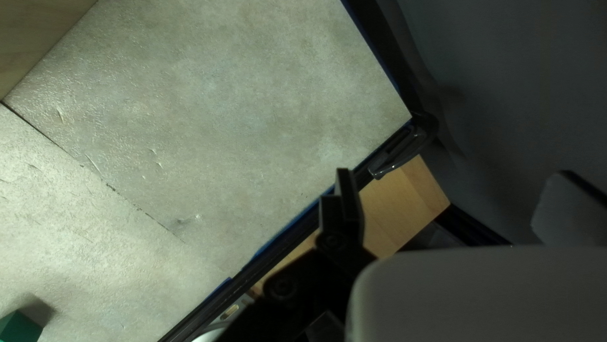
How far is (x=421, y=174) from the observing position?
461 millimetres

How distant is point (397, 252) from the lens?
0.506 m

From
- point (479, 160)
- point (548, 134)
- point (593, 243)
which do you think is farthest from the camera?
point (479, 160)

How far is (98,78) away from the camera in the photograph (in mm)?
312

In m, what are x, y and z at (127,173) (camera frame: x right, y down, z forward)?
(-0.181, 0.001, 0.349)

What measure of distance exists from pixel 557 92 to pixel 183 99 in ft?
1.164

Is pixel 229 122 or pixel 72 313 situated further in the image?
pixel 72 313

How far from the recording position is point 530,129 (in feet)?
1.219

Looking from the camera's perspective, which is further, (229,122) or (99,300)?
(99,300)

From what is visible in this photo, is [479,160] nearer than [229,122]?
No

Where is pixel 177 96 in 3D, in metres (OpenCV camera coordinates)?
(-0.125, -0.076, 0.337)

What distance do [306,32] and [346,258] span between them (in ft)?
0.997

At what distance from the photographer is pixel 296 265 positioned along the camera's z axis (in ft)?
0.344

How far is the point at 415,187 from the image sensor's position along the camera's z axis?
0.466 metres

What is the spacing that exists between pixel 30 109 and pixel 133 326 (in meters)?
0.272

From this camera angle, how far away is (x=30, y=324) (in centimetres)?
37.0

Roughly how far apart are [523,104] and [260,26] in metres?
0.284

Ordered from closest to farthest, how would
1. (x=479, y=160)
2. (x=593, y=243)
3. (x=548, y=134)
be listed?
(x=593, y=243)
(x=548, y=134)
(x=479, y=160)

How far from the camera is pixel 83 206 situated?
348 millimetres

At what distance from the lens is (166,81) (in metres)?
0.329

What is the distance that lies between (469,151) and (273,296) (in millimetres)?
499

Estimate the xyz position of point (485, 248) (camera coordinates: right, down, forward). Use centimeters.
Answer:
(4.4, 1.8, 8.1)

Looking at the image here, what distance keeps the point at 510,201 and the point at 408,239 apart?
0.168 meters
